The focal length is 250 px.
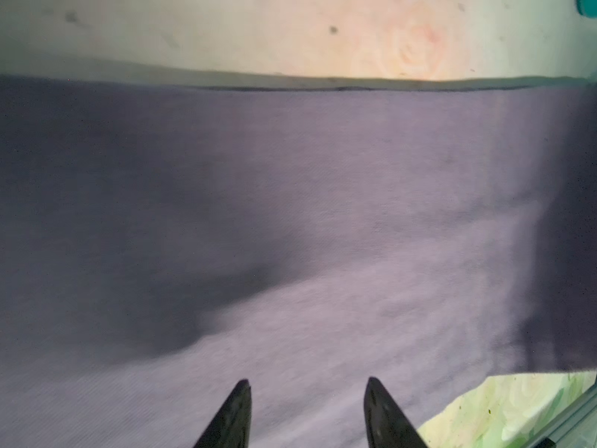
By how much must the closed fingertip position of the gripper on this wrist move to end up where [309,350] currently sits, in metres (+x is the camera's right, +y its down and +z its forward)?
(0.002, 0.013, 0.048)

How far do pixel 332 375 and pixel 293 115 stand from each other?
0.452 feet

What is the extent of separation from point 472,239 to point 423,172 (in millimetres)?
69

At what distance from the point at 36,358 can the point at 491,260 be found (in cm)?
26.5

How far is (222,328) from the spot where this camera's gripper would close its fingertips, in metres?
0.051

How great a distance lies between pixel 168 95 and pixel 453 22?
0.160 meters

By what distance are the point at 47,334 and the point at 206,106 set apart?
100mm

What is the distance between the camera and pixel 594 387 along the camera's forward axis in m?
0.384

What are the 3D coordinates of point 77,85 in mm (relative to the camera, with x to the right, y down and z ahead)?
(-74, -43, 89)

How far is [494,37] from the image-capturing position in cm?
16.0

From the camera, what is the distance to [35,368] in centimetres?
9.6

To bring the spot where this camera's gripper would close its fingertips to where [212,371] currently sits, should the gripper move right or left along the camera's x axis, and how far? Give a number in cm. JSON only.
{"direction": "left", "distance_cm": 4.7}

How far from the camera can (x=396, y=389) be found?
171 mm

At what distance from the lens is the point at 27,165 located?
3.44 inches

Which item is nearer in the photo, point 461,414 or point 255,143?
point 255,143

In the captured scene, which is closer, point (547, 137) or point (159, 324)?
point (159, 324)

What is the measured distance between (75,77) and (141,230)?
51mm

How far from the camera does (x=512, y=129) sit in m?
0.178

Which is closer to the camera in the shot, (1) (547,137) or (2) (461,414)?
(1) (547,137)

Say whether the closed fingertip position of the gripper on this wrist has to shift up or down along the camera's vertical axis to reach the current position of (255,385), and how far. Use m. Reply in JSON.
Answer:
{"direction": "down", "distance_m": 0.028}

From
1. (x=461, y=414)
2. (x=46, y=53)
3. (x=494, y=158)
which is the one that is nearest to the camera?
(x=46, y=53)

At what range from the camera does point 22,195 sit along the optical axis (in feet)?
0.289

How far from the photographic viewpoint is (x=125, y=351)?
0.352ft

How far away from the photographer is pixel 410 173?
147 millimetres

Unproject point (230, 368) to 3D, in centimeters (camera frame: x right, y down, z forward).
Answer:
(-3.5, 6.9, 12.8)

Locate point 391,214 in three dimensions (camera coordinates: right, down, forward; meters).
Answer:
(0.055, -0.005, 0.145)

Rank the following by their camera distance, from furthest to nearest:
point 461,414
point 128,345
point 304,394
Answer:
point 461,414 > point 304,394 > point 128,345
